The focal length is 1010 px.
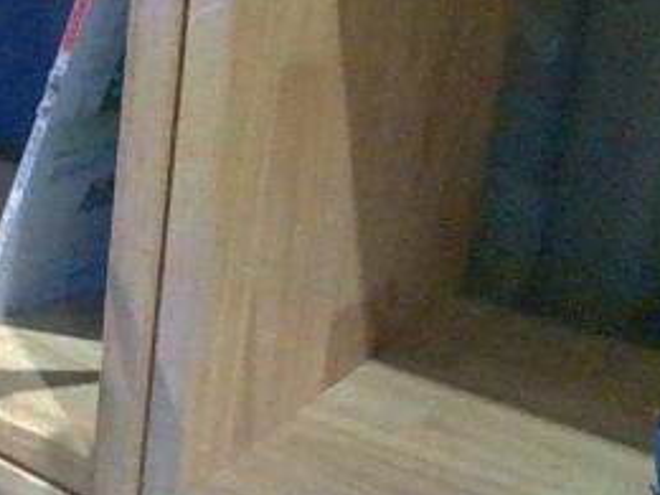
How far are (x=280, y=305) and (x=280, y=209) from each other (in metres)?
0.044

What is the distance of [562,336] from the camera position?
0.604 meters

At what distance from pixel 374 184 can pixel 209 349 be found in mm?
136

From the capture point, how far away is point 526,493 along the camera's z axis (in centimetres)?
42.5

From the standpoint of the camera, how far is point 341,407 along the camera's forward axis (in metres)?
0.468

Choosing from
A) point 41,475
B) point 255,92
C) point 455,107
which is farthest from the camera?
point 455,107

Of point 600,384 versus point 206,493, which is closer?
point 206,493

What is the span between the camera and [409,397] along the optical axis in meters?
0.493

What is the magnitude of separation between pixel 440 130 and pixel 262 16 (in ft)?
0.711

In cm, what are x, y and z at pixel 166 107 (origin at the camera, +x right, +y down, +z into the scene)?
(-5.3, -4.5, 32.1)

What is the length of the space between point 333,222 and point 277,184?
2.47 inches

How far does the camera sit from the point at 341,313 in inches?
18.35

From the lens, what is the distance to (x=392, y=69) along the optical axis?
44.1cm

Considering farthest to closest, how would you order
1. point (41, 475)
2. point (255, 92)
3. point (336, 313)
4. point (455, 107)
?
point (455, 107) → point (336, 313) → point (41, 475) → point (255, 92)

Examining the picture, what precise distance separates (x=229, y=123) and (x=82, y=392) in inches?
6.35

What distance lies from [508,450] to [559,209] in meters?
0.223

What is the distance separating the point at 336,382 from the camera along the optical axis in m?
0.487

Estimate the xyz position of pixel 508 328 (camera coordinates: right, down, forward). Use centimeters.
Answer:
(9.9, 4.6, 60.4)

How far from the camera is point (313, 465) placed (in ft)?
1.366

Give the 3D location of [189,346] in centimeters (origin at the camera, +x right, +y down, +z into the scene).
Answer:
(-4.9, 3.4, 34.8)

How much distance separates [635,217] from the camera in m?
0.625

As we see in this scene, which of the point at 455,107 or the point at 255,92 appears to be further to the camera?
the point at 455,107
